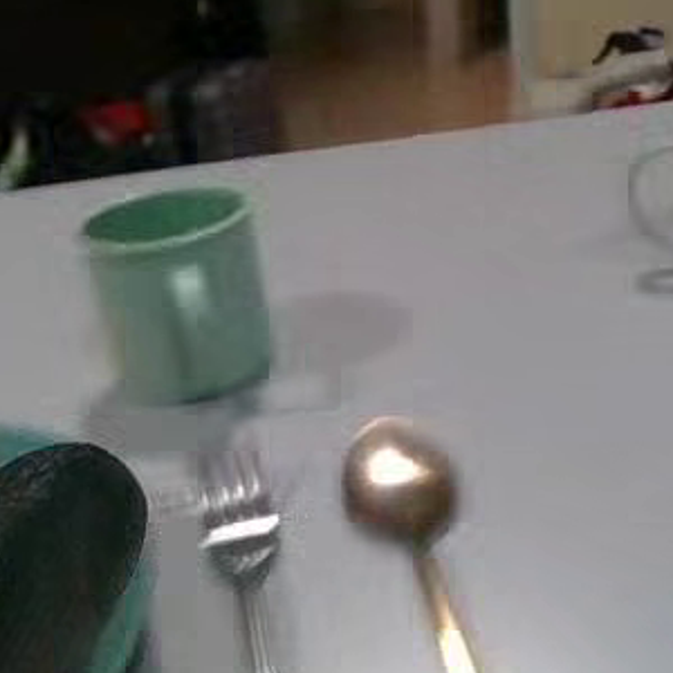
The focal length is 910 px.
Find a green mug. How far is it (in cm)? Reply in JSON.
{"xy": [173, 256], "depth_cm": 37.2}
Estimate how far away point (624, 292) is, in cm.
45.7
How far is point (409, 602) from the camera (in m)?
0.290
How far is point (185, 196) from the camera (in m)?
0.434
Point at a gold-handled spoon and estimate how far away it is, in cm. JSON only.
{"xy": [398, 476], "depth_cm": 32.0}
